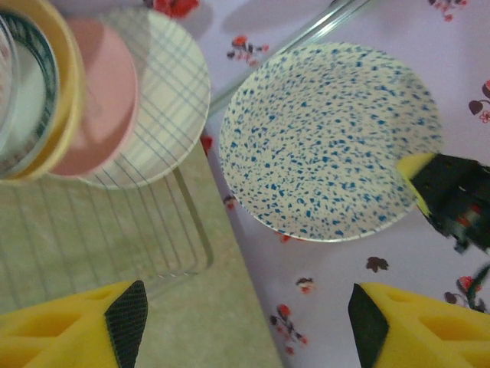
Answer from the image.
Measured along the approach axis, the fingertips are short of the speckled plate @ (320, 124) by 29.0 cm.
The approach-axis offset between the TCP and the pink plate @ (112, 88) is 30.4 cm.
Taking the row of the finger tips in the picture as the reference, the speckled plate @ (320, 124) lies above it.
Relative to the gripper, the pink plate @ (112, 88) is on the left.
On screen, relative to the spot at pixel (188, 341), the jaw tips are higher.
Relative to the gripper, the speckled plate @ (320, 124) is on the right.
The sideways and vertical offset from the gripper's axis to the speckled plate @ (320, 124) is 8.6 cm to the right and 4.4 cm down.
